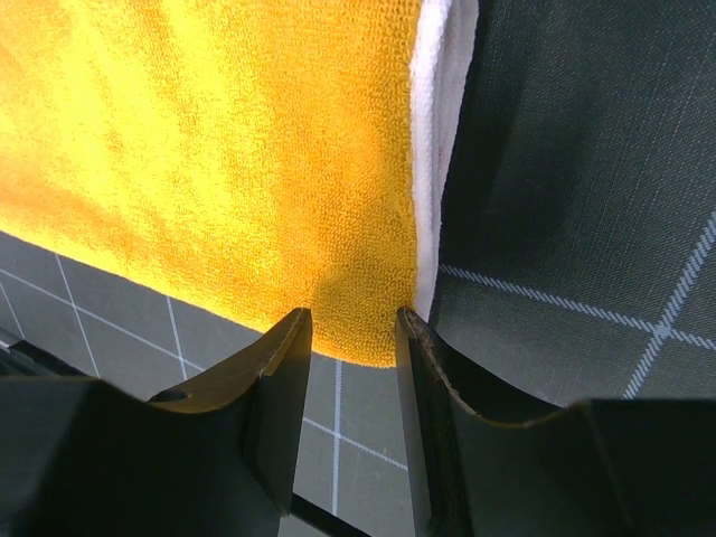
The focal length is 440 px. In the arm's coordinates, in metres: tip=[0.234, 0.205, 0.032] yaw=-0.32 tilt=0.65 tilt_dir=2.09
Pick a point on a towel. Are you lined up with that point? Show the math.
Towel: pixel (239, 157)
Spot straight below the gripper: (357, 315)
Error right in the picture ≈ -0.046 m
Error up in the picture ≈ 0.049 m
Picture right, in the arm's axes = (cos(yaw), sin(yaw)) = (cos(-0.32), sin(-0.32)) = (0.949, -0.315)
Picture up, in the arm's axes = (-sin(yaw), cos(yaw)) = (0.315, 0.949)
Move = error right · picture right + error up · picture up = -0.046 · (0.949, -0.315) + 0.049 · (0.315, 0.949) = (-0.028, 0.061) m
Target = tip + move = (0.234, 0.205) + (-0.028, 0.061) = (0.206, 0.266) m
Length of the move = √((-0.028)² + 0.061²) = 0.067 m
Lined up (within 0.02 m)? 0.067 ≥ 0.02, so no
